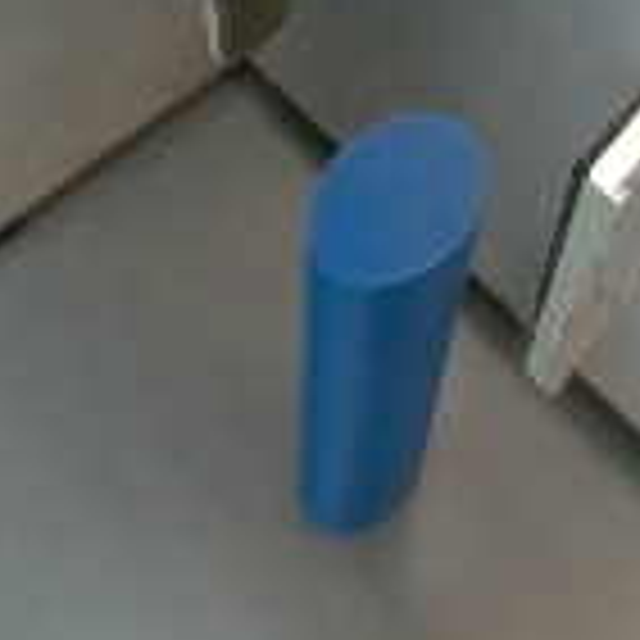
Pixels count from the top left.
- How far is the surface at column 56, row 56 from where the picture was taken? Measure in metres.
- 0.295 m
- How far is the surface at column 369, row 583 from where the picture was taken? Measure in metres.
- 0.232 m
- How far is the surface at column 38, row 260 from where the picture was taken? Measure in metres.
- 0.289 m
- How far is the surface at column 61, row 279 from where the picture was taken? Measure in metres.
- 0.285 m
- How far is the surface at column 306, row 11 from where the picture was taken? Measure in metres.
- 0.324 m
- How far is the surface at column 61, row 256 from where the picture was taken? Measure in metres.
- 0.290 m
